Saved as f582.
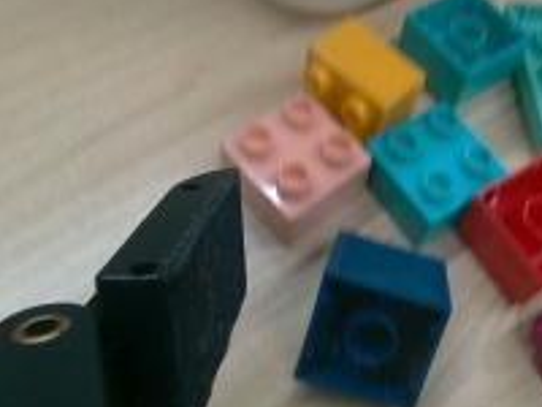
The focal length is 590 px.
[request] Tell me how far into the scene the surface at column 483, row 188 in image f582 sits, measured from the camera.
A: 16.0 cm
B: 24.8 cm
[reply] A
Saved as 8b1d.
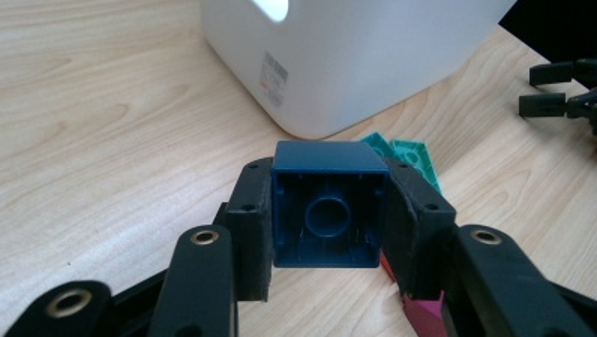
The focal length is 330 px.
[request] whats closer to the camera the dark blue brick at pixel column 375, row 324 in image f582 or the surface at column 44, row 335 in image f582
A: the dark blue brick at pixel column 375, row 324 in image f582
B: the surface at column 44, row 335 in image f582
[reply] B
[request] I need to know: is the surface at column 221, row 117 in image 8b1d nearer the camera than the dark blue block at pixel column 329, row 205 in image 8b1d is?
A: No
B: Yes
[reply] A
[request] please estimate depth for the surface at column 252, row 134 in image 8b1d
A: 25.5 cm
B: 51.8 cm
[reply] A
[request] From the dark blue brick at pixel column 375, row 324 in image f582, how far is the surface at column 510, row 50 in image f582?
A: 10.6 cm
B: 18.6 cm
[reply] A
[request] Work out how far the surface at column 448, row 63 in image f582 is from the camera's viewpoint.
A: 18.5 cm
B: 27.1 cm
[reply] A
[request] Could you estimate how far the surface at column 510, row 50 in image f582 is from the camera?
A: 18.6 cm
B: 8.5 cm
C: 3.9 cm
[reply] A
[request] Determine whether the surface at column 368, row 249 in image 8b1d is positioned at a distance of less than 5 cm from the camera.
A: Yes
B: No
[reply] B
